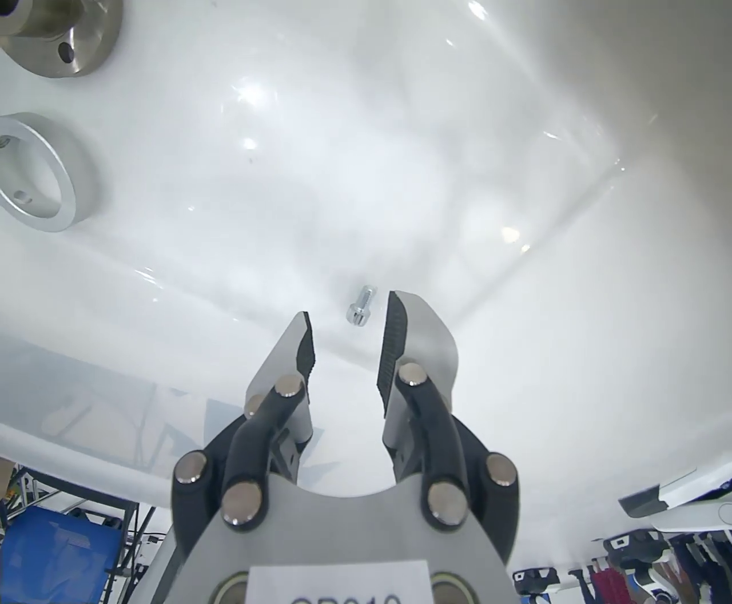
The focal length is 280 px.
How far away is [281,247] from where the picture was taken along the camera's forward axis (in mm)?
149

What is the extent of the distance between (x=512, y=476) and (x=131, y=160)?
0.187m

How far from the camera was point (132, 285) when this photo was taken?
0.166 metres

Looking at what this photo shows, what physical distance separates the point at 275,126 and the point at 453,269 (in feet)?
0.368

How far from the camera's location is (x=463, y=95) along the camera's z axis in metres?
0.103

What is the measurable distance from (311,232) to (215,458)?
0.105 m

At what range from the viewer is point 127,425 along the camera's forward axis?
0.270 metres

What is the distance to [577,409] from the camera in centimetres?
23.0

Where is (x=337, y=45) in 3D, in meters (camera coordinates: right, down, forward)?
(-0.008, -0.093, 0.094)

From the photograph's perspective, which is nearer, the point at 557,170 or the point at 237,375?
the point at 557,170

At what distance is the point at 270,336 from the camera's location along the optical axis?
0.191 meters

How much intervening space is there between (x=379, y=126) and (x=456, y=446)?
11.7 cm

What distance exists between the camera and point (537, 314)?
6.67 inches

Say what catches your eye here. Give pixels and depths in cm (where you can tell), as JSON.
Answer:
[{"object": "flanged steel hub", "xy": [57, 34]}, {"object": "aluminium ring", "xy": [34, 171]}, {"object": "small silver bolt", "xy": [361, 306], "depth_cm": 17.1}]

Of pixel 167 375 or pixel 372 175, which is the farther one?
pixel 167 375

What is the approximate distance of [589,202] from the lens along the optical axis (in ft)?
0.412

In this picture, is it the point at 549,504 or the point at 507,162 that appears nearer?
the point at 507,162

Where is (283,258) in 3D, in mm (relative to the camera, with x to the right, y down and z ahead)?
(-42, -22, 153)
